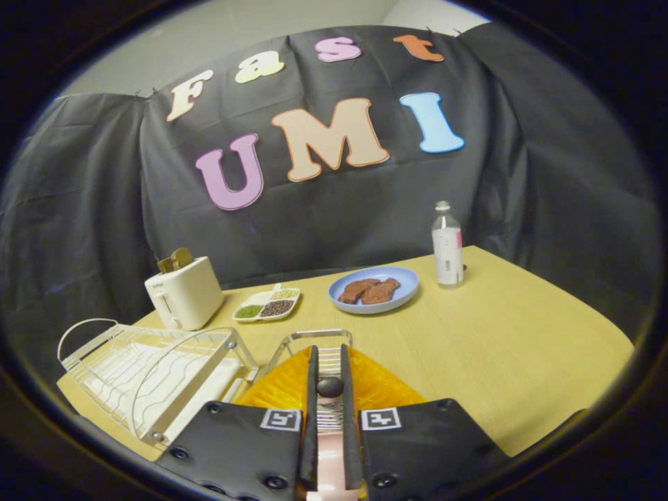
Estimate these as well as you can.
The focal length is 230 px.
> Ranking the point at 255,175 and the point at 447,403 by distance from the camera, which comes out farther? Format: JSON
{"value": "point at 255,175"}
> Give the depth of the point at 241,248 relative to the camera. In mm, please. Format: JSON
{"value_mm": 854}
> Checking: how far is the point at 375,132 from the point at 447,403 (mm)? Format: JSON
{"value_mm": 846}
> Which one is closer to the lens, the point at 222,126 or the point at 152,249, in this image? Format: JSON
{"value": "point at 222,126"}
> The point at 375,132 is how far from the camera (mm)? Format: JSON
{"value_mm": 697}
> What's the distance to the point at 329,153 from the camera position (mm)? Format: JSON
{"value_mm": 735}
